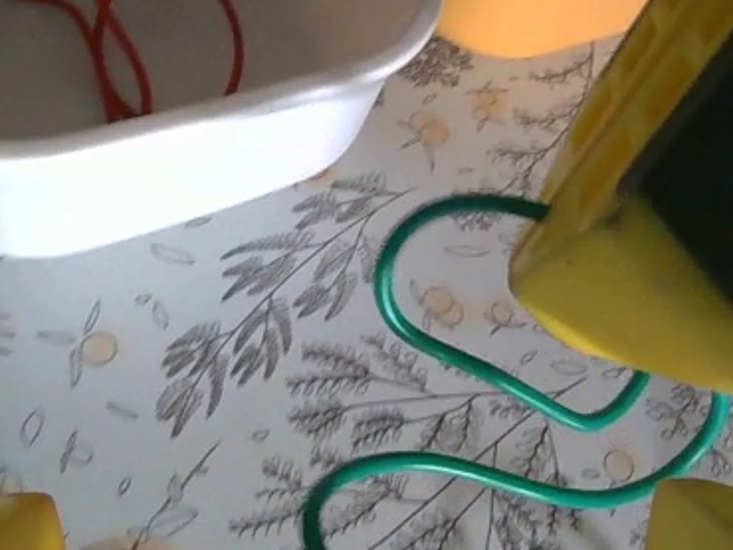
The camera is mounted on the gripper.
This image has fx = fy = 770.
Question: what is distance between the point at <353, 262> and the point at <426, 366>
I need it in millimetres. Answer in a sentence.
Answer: In the real scene, the point at <353, 262> and the point at <426, 366> are separated by 39 mm, point to point.

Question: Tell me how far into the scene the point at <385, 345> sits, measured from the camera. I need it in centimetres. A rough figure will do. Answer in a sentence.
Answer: In this image, the depth of the point at <385, 345> is roughly 22 cm.

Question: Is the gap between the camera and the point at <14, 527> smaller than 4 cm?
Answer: no

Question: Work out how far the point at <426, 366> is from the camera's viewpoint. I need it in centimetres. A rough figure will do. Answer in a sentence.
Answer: The range from the camera to the point at <426, 366> is 22 cm.

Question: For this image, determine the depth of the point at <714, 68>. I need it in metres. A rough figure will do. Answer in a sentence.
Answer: The point at <714, 68> sits 0.08 m from the camera.

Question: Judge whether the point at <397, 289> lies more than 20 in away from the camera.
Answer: no

